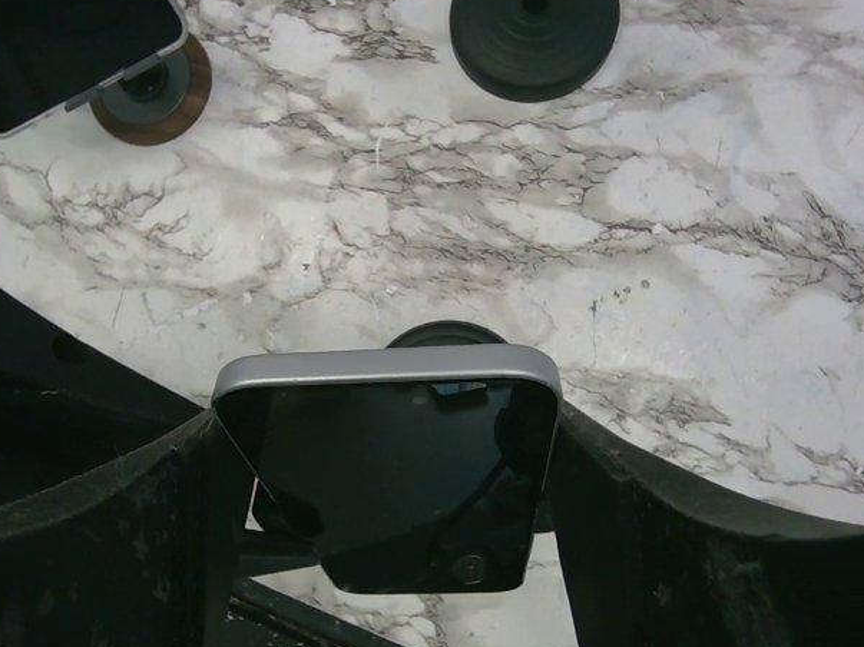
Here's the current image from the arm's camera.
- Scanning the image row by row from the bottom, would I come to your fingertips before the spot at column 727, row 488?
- No
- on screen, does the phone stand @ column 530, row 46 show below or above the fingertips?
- Above
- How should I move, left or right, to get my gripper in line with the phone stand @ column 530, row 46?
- Right
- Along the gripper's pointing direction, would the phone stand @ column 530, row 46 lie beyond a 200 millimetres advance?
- Yes
